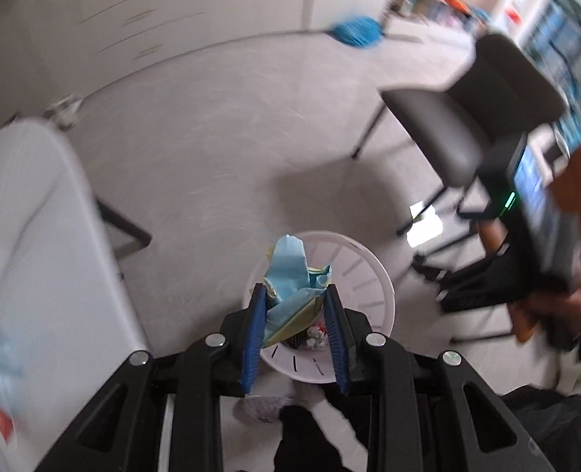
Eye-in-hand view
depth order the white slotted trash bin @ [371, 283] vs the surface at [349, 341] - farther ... The white slotted trash bin @ [371, 283].
